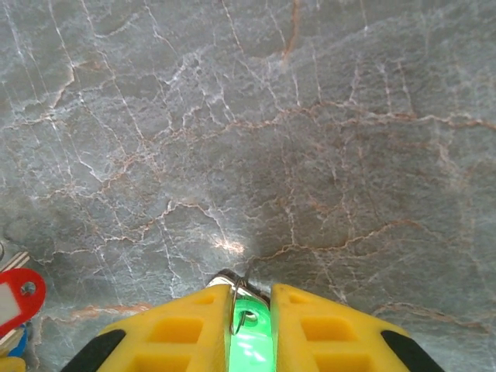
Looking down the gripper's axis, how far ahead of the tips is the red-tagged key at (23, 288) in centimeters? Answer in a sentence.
Along where the gripper points, the separation between its tips and the red-tagged key at (23, 288) is 2.5 centimeters.

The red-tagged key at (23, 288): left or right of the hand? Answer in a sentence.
To grasp the red-tagged key at (23, 288), the jaws have to slide left.

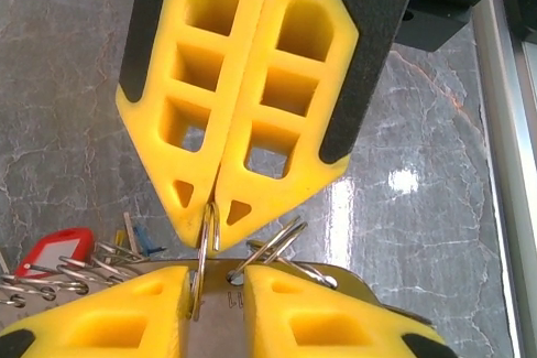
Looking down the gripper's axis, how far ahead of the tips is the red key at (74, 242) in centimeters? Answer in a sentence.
Along where the gripper points, the separation between its tips and the red key at (74, 242) is 6.3 centimeters.

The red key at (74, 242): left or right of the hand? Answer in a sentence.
To grasp the red key at (74, 242), the jaws have to slide left.

